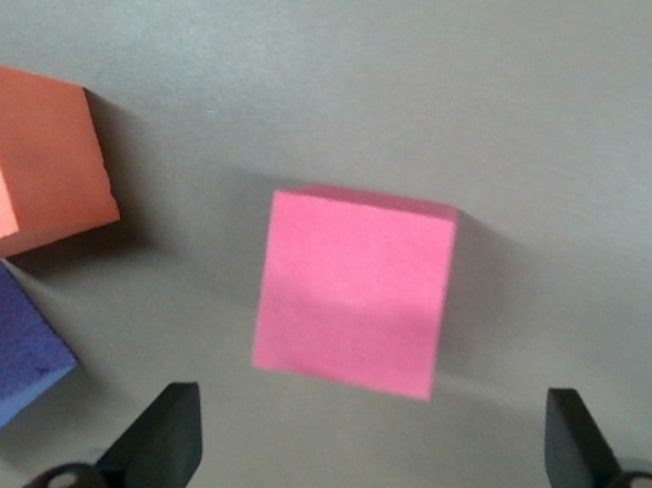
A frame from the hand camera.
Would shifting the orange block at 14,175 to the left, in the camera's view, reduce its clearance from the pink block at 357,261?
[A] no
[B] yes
A
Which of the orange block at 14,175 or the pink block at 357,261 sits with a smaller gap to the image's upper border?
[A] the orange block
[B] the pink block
A
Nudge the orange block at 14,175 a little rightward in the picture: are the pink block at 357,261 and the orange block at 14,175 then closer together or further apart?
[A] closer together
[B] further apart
A
